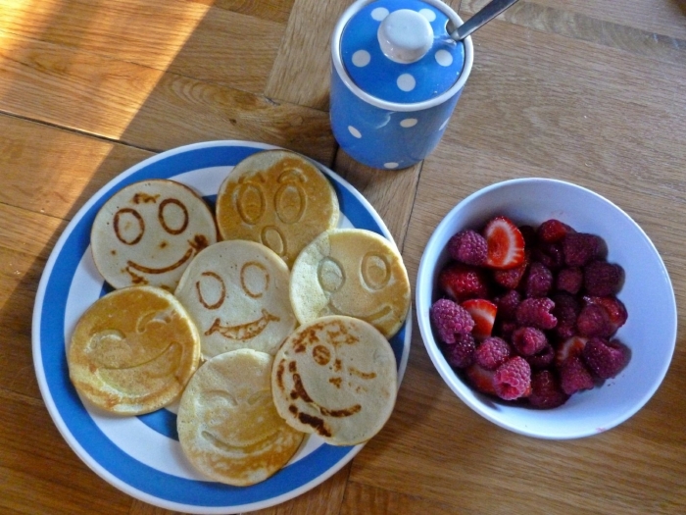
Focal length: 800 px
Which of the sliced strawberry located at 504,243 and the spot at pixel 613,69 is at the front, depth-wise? the sliced strawberry located at 504,243
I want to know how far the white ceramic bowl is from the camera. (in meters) 0.485 metres
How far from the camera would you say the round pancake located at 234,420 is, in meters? 0.498 metres
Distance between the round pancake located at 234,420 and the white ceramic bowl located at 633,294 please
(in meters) 0.256 metres
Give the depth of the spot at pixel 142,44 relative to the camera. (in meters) 0.582 metres
